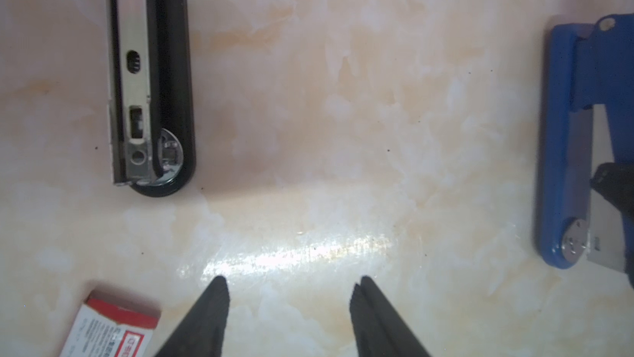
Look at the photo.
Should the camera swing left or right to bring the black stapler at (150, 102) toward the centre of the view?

Left

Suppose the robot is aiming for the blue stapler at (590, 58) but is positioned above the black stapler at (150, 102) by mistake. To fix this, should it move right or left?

Right

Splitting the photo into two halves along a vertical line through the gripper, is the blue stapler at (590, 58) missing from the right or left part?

Left

